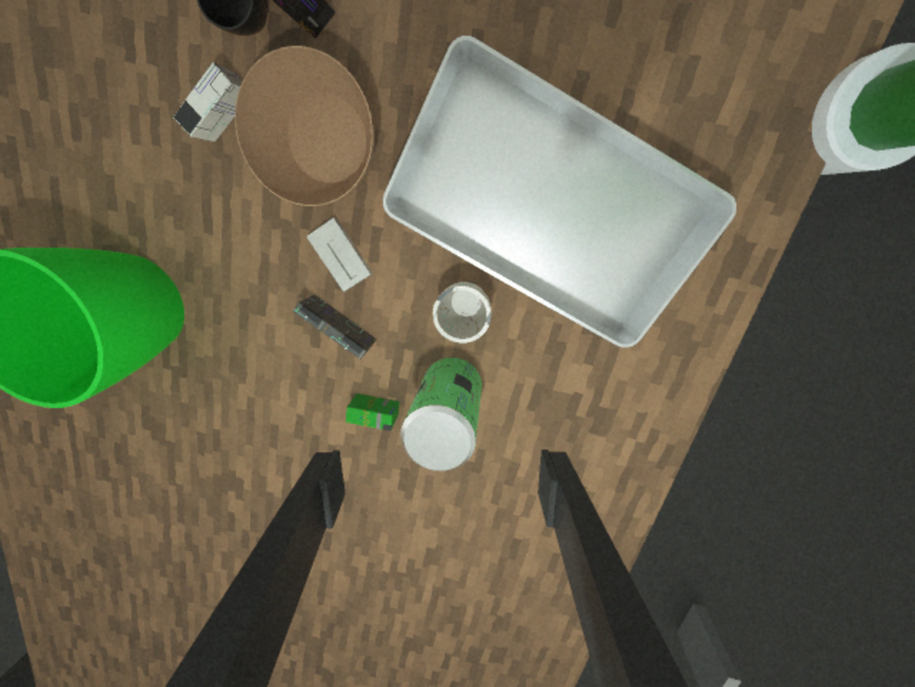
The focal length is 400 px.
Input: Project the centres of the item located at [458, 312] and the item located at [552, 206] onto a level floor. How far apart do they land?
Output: 123 mm
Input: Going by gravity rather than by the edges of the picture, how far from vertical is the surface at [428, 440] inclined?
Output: 90 deg
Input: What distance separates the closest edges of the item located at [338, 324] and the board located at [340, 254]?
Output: 26 mm
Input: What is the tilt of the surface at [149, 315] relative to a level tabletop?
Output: 82 deg
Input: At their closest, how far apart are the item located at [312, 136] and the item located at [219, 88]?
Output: 27 mm
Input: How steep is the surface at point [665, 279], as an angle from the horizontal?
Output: 89 deg
